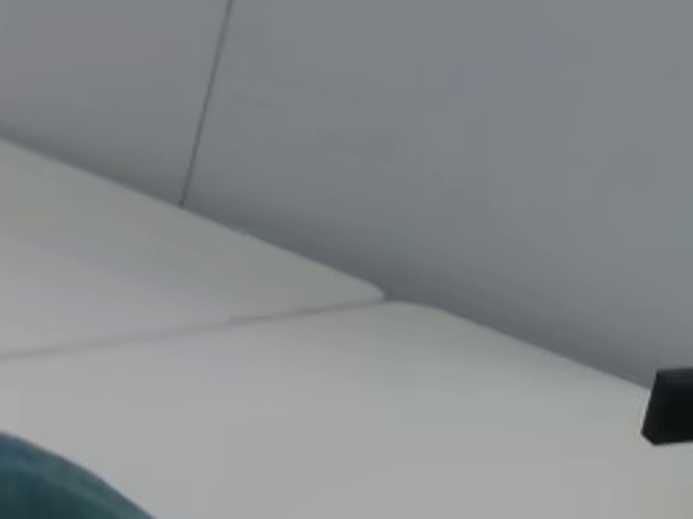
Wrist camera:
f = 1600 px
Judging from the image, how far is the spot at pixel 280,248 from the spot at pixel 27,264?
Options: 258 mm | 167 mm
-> 258 mm
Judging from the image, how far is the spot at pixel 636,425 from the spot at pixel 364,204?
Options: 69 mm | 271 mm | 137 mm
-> 271 mm
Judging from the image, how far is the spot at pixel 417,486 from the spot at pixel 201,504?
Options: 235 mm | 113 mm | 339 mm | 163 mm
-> 113 mm
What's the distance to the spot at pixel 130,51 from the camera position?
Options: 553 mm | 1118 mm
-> 1118 mm
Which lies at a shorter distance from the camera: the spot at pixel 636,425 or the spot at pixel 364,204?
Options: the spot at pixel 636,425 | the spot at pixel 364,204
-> the spot at pixel 636,425
